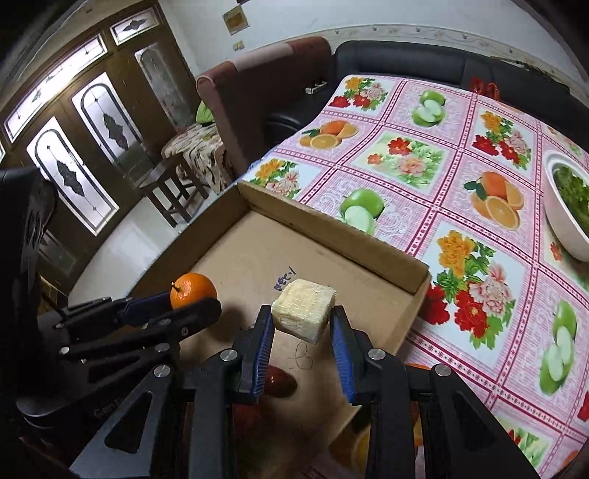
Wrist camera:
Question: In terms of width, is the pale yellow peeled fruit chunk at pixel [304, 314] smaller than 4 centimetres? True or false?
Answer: True.

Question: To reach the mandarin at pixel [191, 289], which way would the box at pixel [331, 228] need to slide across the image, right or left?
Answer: Left.

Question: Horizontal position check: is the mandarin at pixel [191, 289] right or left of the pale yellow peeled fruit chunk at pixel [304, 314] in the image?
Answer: Left.

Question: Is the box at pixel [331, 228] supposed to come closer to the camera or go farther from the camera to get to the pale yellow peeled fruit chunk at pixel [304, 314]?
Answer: Closer.

